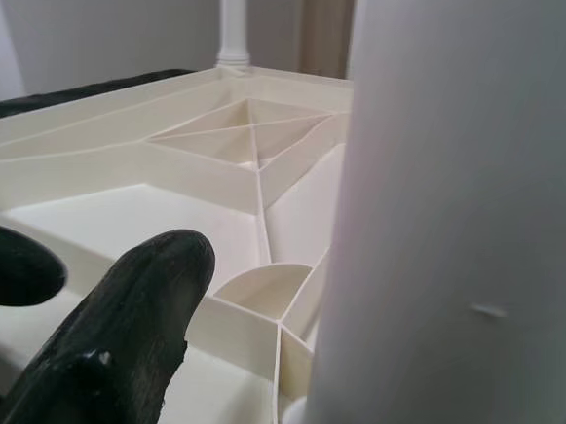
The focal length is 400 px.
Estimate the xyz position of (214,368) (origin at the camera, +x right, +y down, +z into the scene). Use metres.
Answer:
(-0.023, 0.054, 0.137)

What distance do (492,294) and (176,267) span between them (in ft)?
0.185

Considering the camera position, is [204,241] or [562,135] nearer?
[562,135]

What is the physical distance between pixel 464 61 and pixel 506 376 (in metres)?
0.050

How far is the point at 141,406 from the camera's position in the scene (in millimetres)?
64

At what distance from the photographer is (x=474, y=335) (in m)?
0.061

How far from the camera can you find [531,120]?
0.054 meters

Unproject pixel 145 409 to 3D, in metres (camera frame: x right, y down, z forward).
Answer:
(-0.022, 0.032, 0.065)

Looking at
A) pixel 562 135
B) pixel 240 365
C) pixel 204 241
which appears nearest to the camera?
pixel 562 135

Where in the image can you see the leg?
[467,209]

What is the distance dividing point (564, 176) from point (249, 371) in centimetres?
11.4

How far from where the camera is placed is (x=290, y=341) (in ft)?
0.398

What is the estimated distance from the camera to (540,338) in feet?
0.197

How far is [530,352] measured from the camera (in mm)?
61

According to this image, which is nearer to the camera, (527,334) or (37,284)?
(527,334)

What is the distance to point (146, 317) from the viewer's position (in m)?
0.068

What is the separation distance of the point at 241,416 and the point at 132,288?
0.236 feet

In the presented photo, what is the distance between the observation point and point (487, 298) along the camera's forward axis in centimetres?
5.9
